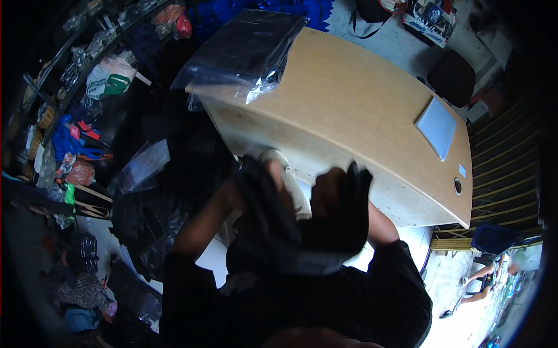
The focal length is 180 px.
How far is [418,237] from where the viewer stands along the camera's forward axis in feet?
3.694

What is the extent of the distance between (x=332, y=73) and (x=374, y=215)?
47.8 centimetres

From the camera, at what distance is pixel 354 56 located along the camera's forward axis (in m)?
0.565

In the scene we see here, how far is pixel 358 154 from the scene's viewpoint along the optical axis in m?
0.439

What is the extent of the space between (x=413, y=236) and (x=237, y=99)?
1.589 meters

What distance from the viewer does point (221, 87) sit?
17.92 inches

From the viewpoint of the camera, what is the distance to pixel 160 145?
0.946 m

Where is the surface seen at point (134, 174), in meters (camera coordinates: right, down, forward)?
(-0.915, -0.052, 0.883)

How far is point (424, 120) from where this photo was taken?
1.538 feet

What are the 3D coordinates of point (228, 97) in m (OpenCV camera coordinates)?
(-0.142, -0.248, 0.466)

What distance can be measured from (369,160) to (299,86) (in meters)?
0.295

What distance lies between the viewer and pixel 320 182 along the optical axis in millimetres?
210

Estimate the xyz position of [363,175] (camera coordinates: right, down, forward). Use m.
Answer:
(0.091, -0.008, 0.174)

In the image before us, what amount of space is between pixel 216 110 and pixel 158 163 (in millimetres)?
618

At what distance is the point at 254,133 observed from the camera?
69.0 centimetres

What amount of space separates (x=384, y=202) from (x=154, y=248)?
132.3 cm

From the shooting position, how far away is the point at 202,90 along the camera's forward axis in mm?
478
